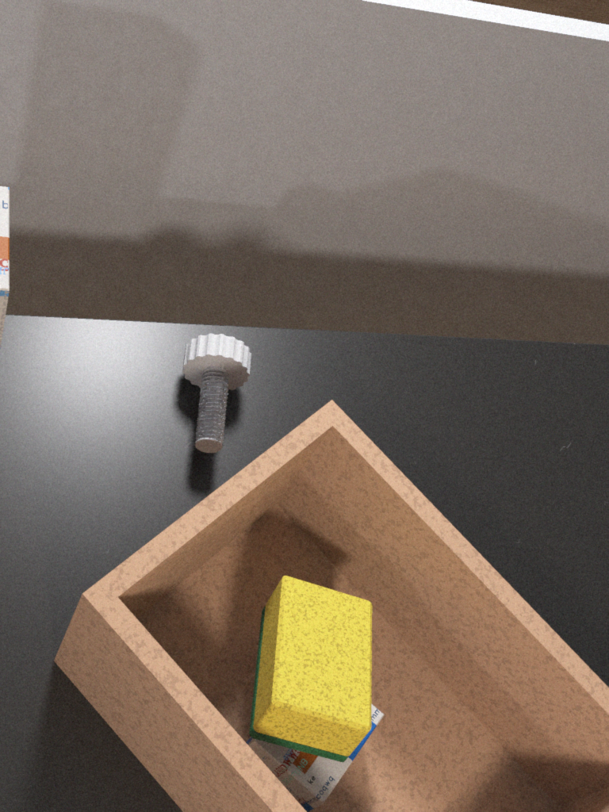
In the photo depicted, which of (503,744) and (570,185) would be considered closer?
(503,744)

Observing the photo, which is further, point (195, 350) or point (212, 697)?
point (195, 350)

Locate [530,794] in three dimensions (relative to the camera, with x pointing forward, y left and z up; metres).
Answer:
(0.709, -0.149, -0.256)

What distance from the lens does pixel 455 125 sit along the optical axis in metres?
0.942

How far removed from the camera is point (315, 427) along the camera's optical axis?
0.655 meters

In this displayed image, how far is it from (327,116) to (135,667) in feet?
1.722

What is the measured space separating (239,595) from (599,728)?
0.787 ft

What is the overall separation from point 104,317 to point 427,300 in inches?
13.85

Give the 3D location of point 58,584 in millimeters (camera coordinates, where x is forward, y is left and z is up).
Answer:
(681, 156, -113)

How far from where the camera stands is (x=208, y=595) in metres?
0.706

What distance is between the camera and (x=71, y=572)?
0.687 m

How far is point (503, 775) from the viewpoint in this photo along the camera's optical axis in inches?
27.94

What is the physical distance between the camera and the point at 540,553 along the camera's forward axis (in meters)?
0.809

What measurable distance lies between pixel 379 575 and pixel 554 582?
0.536 ft

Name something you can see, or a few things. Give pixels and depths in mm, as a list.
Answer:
- bolt [214,380]: 754 mm

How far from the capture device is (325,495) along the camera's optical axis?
0.707 m

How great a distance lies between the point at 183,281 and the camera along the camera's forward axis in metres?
1.086

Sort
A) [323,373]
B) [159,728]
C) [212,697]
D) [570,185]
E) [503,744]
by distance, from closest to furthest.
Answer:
[159,728]
[212,697]
[503,744]
[323,373]
[570,185]
